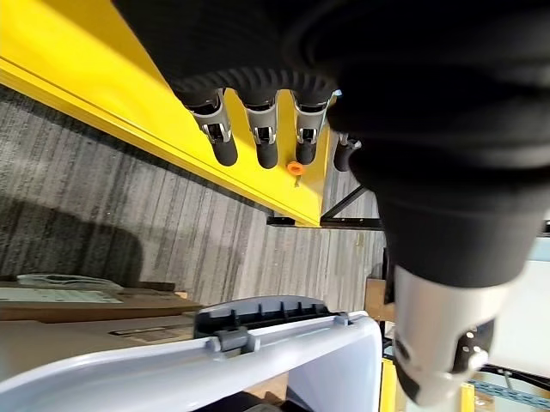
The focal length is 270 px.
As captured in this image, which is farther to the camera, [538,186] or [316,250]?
[316,250]

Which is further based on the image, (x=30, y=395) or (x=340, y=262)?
(x=340, y=262)

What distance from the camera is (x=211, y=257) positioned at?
0.67m

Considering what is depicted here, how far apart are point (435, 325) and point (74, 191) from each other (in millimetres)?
556

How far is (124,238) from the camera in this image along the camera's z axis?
0.51m

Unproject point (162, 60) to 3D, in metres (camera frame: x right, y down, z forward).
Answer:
(-0.034, -0.046, 0.076)

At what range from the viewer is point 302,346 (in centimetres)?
18.8

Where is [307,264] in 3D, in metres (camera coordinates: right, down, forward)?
(0.094, 0.158, 1.005)

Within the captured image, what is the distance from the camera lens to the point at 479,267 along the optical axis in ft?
0.18

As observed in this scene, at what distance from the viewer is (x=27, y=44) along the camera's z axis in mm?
276

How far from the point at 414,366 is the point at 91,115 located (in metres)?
0.41

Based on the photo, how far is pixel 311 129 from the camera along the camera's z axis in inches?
6.27

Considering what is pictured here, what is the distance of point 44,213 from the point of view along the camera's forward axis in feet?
1.39

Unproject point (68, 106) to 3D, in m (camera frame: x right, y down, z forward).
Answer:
(-0.252, -0.137, 0.315)

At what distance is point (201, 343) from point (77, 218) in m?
0.45

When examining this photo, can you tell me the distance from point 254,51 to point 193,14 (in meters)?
0.01

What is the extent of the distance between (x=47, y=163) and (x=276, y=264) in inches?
24.02

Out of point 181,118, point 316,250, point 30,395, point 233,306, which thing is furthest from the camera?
point 316,250

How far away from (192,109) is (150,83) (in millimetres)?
333

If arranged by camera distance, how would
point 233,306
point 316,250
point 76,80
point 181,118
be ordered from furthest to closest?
point 316,250 > point 181,118 > point 76,80 > point 233,306

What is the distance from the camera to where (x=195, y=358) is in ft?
0.40

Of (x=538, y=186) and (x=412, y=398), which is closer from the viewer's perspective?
(x=538, y=186)

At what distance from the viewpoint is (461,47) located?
0.04 metres
